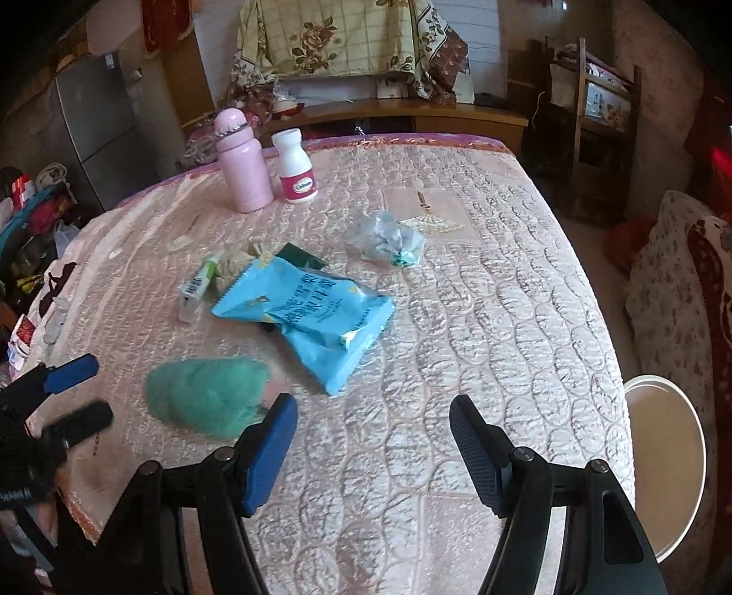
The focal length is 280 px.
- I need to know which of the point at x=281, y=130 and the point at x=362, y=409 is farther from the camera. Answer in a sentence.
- Out of the point at x=281, y=130 and the point at x=362, y=409, the one further from the camera is the point at x=281, y=130.
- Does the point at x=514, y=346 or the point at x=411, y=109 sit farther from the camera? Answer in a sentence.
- Out of the point at x=514, y=346 and the point at x=411, y=109, the one further from the camera is the point at x=411, y=109.
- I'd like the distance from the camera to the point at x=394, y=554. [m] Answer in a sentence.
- The estimated depth of the point at x=394, y=554 from the camera is 0.124 m.
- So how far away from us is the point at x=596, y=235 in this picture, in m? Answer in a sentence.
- The point at x=596, y=235 sits 0.930 m from the camera.
